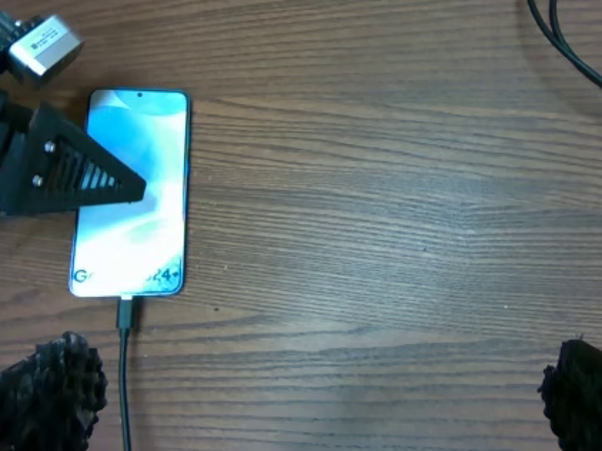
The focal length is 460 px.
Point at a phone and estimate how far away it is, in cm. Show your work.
Position in the image: (129, 236)
Edge pixels: (126, 296), (134, 89)
Span in pixels = sqrt((134 - 126)^2 + (296 - 89)^2) = 207 px
True span: about 16.2 cm
Depth = focal length * true span / span in pixels = 460 * 16.2 / 207 = 36.0 cm
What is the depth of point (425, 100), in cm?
34.9
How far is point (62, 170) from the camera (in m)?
0.268
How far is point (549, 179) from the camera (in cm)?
32.4
